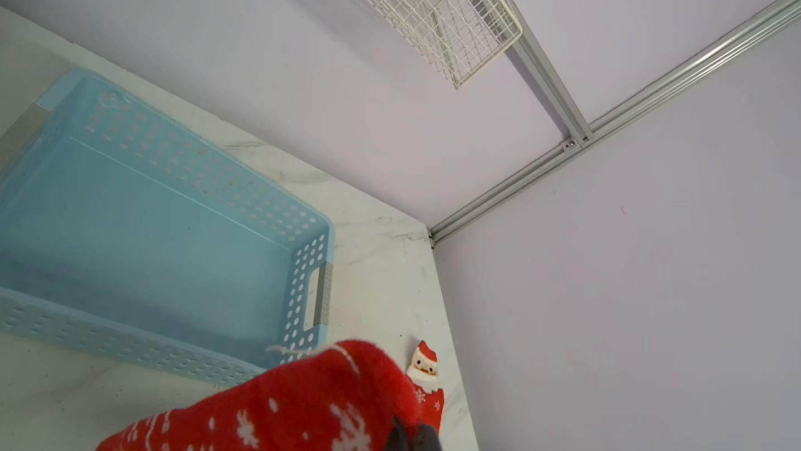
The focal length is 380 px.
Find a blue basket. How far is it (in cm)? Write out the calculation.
Position in the image: (110, 242)
Endpoints: (102, 355), (161, 114)
Size in pixels = √((161 - 102)² + (355 - 114)²) = 248 px
Real size ≈ 21.5 cm
Depth = focal length × real size / size in pixels = 380 × 21.5 / 248 = 32.9 cm
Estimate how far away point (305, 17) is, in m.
0.48
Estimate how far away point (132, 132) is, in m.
0.38
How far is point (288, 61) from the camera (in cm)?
52.5
